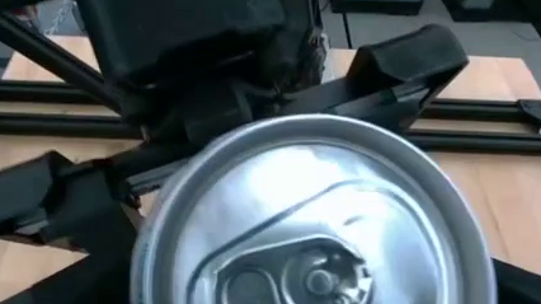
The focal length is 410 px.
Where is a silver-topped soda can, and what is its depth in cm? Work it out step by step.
Position in the image: (314, 279)
Edges: (133, 260), (490, 260)
Apparent size = 490 − 133 = 357 px
Real size ≈ 6.0 cm
Distance = focal length × real size / apparent size = 410 × 6.0 / 357 = 6.9 cm
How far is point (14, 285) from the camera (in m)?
0.391
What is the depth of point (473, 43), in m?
2.059
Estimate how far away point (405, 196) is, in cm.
7.0
